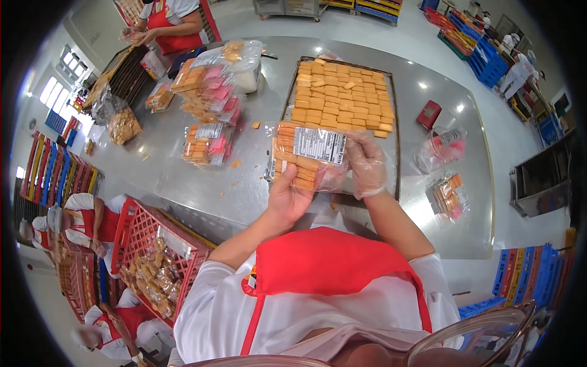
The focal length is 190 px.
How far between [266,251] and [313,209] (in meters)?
0.212

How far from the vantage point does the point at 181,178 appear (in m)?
0.490

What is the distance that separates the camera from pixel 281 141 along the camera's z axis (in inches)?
11.74

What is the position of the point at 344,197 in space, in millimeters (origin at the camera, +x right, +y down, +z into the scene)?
(117, 31, 457)

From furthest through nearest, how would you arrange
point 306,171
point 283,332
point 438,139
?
point 438,139 → point 306,171 → point 283,332

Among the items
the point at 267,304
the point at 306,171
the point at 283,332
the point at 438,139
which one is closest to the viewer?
the point at 283,332

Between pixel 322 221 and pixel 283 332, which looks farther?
pixel 322 221

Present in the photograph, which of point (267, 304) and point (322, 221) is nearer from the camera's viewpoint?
point (267, 304)

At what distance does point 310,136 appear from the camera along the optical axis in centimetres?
27.9

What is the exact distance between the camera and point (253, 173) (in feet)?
1.596

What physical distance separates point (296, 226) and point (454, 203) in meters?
0.451

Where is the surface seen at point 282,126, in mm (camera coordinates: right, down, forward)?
(-23, -93, 287)

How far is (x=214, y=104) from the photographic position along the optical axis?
385 mm

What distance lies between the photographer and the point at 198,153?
43.7 cm

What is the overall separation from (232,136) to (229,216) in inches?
8.68

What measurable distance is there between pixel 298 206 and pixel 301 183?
4.4 cm

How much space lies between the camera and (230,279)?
0.752ft

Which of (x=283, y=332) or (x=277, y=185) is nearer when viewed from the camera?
(x=283, y=332)

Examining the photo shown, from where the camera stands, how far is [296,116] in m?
0.456

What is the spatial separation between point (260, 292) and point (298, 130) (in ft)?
0.779

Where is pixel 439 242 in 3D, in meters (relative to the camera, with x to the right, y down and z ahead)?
(0.429, 0.174, 0.424)

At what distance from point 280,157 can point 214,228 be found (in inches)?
48.77

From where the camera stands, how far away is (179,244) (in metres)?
0.912
